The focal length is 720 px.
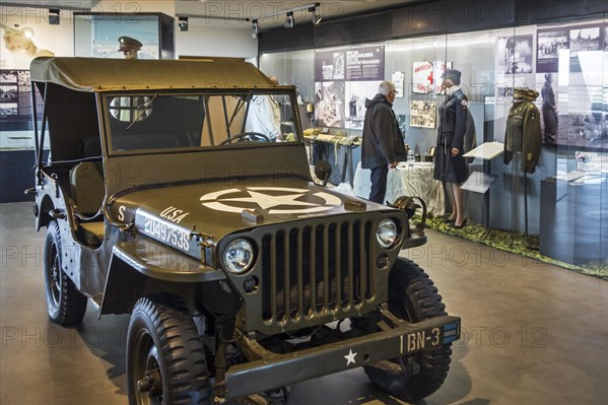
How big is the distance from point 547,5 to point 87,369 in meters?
6.06

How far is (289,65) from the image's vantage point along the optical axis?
13.5 m

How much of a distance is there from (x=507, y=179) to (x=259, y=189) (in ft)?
17.3

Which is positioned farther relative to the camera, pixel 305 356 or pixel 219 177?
pixel 219 177

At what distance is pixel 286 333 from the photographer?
11.4 feet

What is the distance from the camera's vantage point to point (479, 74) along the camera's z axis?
29.1 ft

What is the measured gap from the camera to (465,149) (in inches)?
356

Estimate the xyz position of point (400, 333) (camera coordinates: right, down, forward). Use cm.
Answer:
(45, 62, 337)

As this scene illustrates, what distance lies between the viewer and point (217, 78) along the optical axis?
4.67m

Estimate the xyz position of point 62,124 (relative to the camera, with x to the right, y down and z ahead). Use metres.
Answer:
(-1.85, -0.60, 5.51)

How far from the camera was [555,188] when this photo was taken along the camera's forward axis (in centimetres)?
749

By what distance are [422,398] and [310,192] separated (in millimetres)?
1313

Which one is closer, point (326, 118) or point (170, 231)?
point (170, 231)

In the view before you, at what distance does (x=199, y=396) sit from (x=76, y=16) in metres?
7.70

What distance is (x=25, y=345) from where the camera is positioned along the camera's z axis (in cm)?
493

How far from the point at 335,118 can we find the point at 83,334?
289 inches

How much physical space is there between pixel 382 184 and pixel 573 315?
3.57 m

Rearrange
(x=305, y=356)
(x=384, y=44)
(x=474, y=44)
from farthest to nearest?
(x=384, y=44) > (x=474, y=44) > (x=305, y=356)

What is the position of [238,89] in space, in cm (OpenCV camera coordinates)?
(-42, -72, 461)

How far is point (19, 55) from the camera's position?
11091 millimetres

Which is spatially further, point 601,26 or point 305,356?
point 601,26

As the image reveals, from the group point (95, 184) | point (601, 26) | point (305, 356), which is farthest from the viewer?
point (601, 26)

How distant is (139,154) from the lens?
4.23 meters
